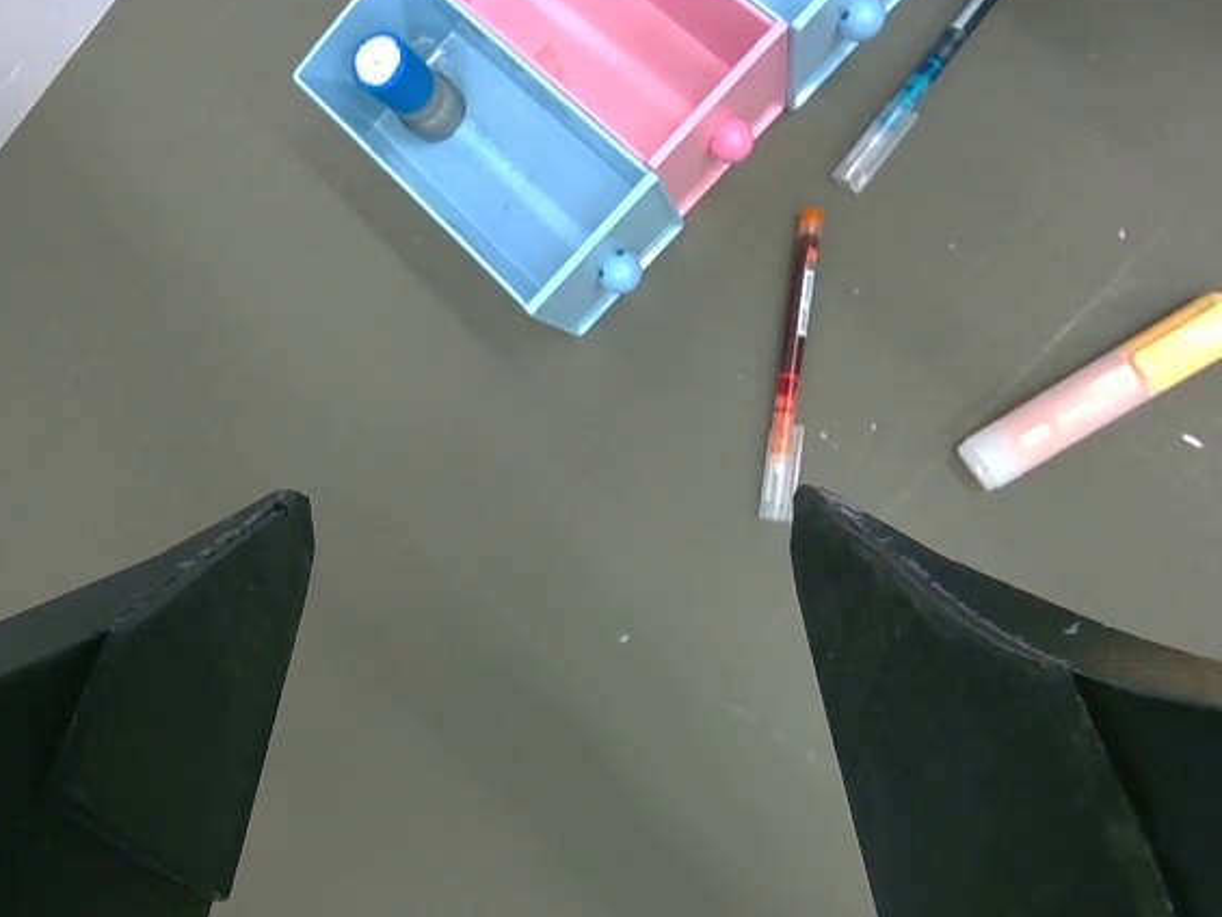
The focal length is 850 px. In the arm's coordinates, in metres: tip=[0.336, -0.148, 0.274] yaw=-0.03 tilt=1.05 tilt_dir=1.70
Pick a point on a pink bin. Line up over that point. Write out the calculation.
Pink bin: pixel (643, 37)
Where the gripper would land: (707, 521)
Error right in the picture ≈ -0.020 m
Error up in the picture ≈ 0.236 m
Picture right, in the arm's axes = (cos(yaw), sin(yaw)) = (cos(-0.03), sin(-0.03)) = (1.000, -0.030)
Picture up, in the arm's axes = (-sin(yaw), cos(yaw)) = (0.030, 1.000)
Move = error right × picture right + error up × picture up = -0.020 × (1.000, -0.030) + 0.236 × (0.030, 1.000) = (-0.013, 0.237) m
Target = tip + move = (0.336, -0.148) + (-0.013, 0.237) = (0.323, 0.089) m
Distance to move = √((-0.013)² + 0.237²) = 0.237 m
Lined up already (within 0.02 m)? 0.237 ≥ 0.02, so no
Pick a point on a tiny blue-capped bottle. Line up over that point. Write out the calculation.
Tiny blue-capped bottle: pixel (392, 74)
Where the gripper would land: (707, 521)
Error right in the picture ≈ -0.123 m
Error up in the picture ≈ 0.198 m
Picture right, in the arm's axes = (cos(yaw), sin(yaw)) = (cos(-0.03), sin(-0.03)) = (1.000, -0.030)
Picture up, in the arm's axes = (-sin(yaw), cos(yaw)) = (0.030, 1.000)
Move = error right × picture right + error up × picture up = -0.123 × (1.000, -0.030) + 0.198 × (0.030, 1.000) = (-0.117, 0.202) m
Target = tip + move = (0.336, -0.148) + (-0.117, 0.202) = (0.219, 0.054) m
Distance to move = √((-0.117)² + 0.202²) = 0.233 m
Lined up already (within 0.02 m)? 0.233 ≥ 0.02, so no
